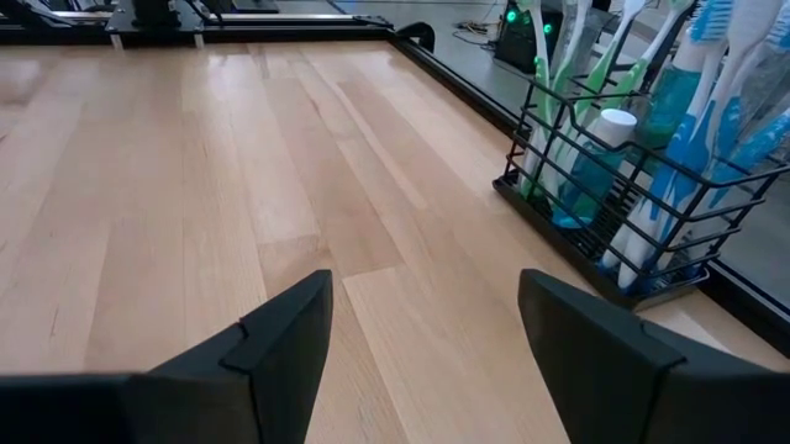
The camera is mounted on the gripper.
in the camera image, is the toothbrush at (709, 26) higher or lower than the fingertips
higher
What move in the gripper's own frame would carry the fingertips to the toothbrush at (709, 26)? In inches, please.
5.8 to the right, then 3.0 up, then 4.9 forward
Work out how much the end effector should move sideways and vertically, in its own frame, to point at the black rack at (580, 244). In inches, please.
5.0 to the right, then 2.6 down
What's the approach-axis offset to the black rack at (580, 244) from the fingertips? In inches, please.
6.8
